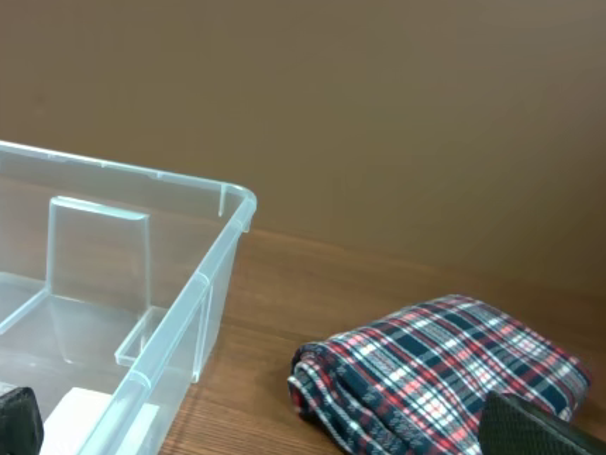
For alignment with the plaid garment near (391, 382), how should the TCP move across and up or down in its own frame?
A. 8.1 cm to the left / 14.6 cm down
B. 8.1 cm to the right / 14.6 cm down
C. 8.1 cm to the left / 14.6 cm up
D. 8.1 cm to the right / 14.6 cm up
B.
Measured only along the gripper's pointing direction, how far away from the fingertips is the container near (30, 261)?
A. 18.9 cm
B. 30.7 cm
B.
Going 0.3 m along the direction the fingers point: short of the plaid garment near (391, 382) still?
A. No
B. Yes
A.
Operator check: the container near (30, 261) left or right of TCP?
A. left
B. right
A.
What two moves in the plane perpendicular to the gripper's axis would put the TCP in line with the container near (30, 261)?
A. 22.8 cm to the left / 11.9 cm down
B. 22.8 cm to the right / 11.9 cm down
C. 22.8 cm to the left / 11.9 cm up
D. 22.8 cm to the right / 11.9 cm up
A.
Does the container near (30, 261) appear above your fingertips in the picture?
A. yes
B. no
A.
